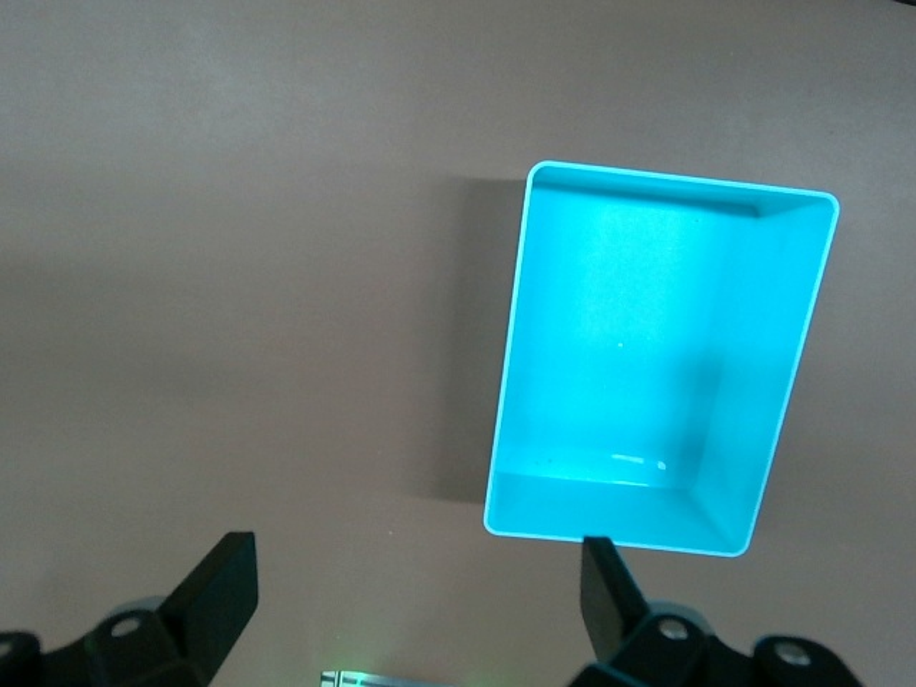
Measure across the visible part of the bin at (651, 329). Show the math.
True size ≈ 24.9 cm
Edges: (508, 344), (793, 381)
Size in pixels = √((793 - 508)² + (381 - 344)²) = 287 px
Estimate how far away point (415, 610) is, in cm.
63.6
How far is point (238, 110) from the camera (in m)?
0.50
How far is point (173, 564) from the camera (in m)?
0.62
